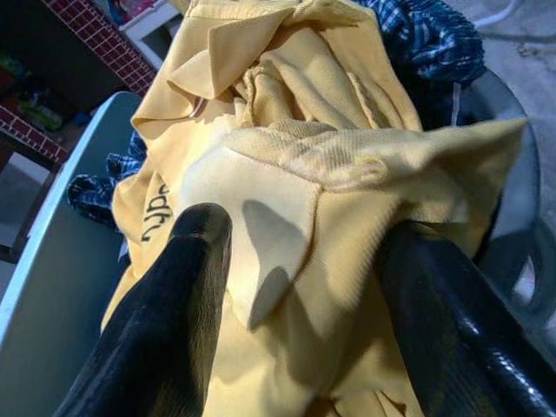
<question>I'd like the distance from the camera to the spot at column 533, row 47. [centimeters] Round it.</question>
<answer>86 cm, roughly.</answer>
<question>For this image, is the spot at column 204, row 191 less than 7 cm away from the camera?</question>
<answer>no</answer>
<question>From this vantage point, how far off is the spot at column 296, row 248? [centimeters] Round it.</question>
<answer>I'd say 10 cm.</answer>
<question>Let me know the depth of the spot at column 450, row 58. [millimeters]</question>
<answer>Its depth is about 200 mm.</answer>
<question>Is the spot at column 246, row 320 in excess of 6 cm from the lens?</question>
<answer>yes</answer>
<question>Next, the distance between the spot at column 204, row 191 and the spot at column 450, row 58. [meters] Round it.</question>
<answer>~0.16 m</answer>
